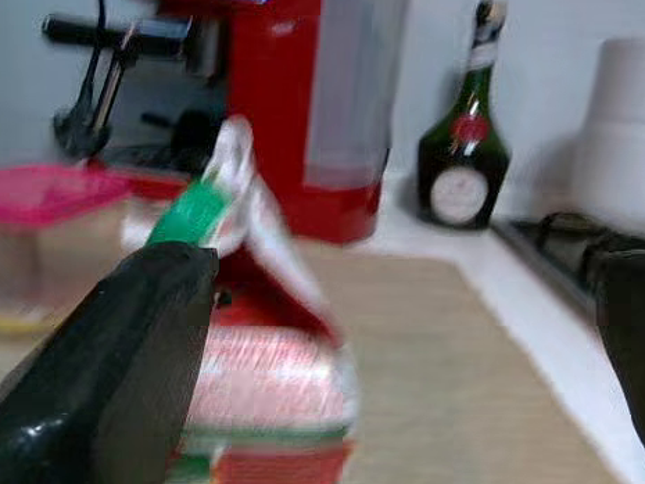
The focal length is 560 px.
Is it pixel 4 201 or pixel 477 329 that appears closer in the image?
pixel 4 201

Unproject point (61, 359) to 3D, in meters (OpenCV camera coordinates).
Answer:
(-0.028, 0.013, 0.063)

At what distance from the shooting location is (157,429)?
7.6 cm

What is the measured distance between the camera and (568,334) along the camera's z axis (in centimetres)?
34.7

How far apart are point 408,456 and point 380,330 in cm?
11.0

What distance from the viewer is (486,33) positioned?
1.779 ft

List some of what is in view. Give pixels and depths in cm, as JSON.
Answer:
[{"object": "carton", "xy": [261, 425], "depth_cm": 15.3}]

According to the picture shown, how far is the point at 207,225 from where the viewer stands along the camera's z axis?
0.148m

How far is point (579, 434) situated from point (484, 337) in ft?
0.304

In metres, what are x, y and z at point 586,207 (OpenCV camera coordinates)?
(0.242, -0.032, 0.500)

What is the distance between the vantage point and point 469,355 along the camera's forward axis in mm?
300

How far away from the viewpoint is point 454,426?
0.235 metres

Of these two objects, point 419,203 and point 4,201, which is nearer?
point 4,201

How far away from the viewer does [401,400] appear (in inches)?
9.85

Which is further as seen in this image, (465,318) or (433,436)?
(465,318)

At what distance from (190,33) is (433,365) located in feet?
1.191

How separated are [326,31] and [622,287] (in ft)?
1.259

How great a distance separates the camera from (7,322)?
26.5 centimetres
